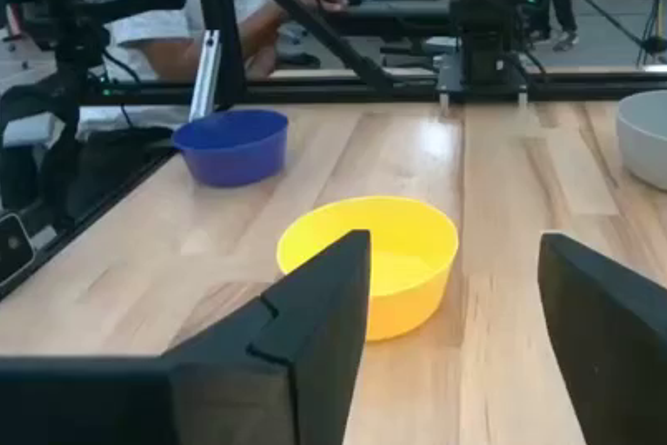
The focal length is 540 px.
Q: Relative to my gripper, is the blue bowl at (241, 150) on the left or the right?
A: left
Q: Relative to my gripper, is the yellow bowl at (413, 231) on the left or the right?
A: left
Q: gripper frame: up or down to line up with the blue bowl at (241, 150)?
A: down
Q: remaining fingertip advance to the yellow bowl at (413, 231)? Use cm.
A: 25.8 cm
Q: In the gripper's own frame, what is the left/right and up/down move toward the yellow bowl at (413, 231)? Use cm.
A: left: 1.3 cm and down: 13.4 cm
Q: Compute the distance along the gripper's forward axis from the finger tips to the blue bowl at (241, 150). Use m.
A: 0.392 m
